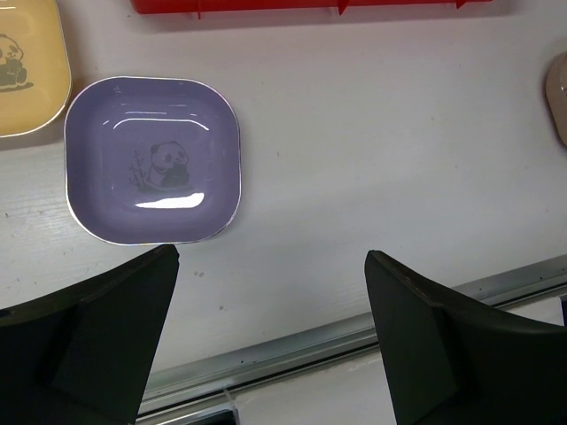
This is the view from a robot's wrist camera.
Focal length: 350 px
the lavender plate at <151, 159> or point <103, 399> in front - point <103, 399>
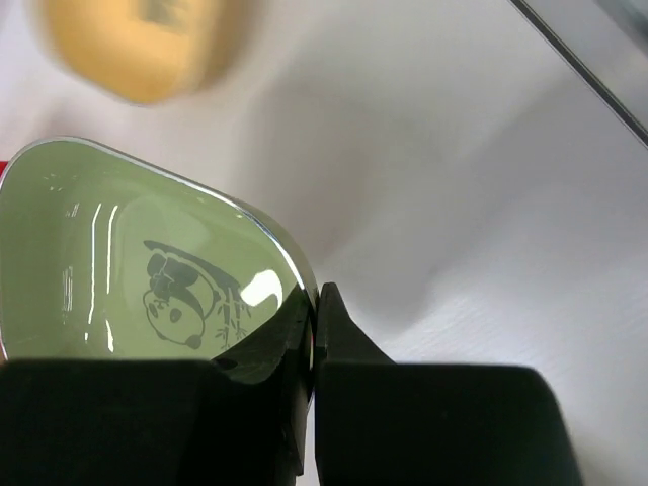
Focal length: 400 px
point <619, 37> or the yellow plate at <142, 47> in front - point <619, 37>
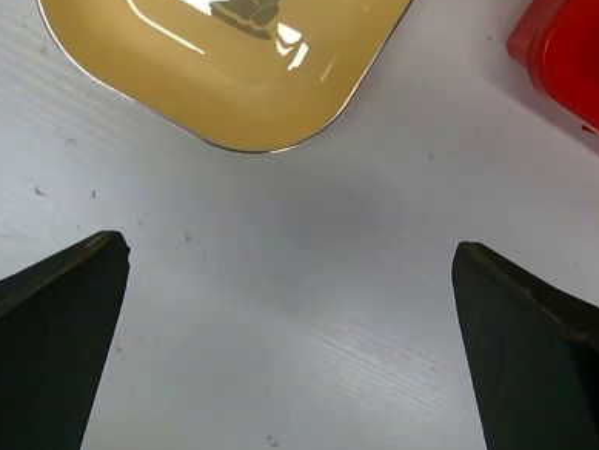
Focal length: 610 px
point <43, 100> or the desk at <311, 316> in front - point <43, 100>
